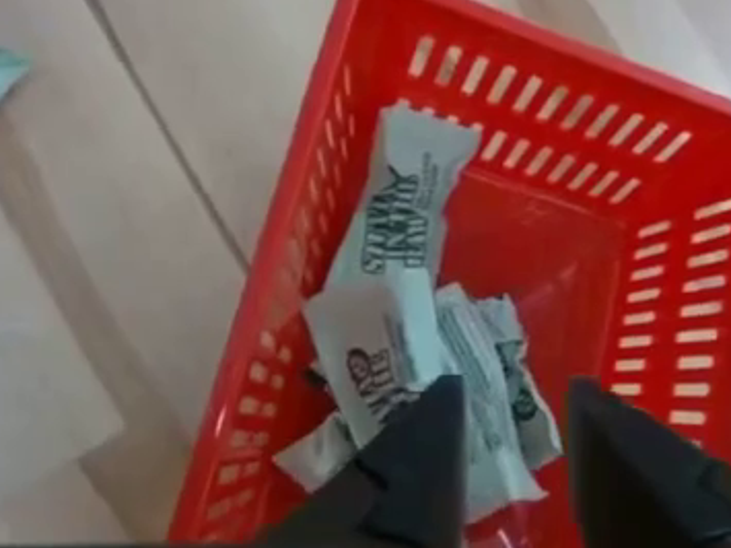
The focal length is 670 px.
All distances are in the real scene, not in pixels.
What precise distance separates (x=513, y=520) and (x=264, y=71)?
0.467 ft

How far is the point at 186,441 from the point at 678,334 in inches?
5.03

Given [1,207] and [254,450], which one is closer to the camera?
[254,450]

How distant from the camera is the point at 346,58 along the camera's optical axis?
14.7 centimetres

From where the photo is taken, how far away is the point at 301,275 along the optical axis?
163 millimetres

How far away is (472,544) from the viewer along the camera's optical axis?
0.567 ft

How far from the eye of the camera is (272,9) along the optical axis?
20.2 centimetres

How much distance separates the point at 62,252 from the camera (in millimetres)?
181

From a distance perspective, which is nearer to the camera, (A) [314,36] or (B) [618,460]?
(B) [618,460]

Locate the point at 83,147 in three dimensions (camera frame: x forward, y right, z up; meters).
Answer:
(0.187, -0.072, 0.033)

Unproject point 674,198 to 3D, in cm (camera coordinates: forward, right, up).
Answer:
(17.7, 8.5, 2.1)

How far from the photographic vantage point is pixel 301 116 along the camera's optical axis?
0.141 m

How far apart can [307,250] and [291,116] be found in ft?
0.167

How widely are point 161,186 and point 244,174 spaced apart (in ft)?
0.069

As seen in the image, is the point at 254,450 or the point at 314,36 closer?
the point at 254,450

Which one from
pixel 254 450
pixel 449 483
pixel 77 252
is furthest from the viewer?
pixel 77 252

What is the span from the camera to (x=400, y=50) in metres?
0.160

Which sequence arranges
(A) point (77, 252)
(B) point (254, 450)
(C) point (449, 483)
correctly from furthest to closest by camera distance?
(A) point (77, 252), (B) point (254, 450), (C) point (449, 483)

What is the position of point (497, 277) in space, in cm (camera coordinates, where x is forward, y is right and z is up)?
(19.0, 3.8, -0.1)

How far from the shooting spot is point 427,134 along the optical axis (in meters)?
0.176

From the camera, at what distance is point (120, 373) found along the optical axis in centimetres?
17.7

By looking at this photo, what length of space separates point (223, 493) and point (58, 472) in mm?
53

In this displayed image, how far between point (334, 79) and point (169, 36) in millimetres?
75
